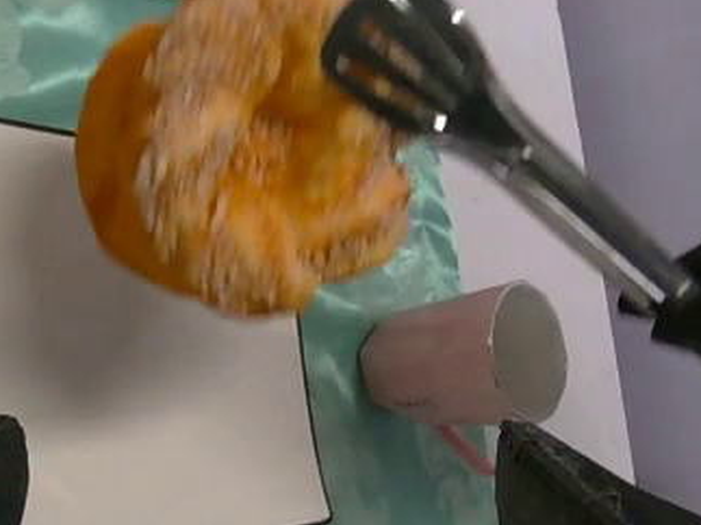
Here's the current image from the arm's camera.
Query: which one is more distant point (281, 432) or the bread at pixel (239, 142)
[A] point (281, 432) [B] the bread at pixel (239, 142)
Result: [A] point (281, 432)
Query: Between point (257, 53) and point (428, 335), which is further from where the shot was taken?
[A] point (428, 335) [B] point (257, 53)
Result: [A] point (428, 335)
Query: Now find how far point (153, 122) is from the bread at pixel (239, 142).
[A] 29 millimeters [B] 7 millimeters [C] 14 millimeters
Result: [A] 29 millimeters
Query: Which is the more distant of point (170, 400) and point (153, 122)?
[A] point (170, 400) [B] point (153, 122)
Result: [A] point (170, 400)
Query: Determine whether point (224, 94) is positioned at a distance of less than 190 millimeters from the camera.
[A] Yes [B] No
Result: [B] No
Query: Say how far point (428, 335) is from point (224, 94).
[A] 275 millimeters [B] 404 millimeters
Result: [A] 275 millimeters
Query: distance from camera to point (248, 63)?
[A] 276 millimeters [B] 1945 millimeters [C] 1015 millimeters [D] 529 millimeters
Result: [A] 276 millimeters
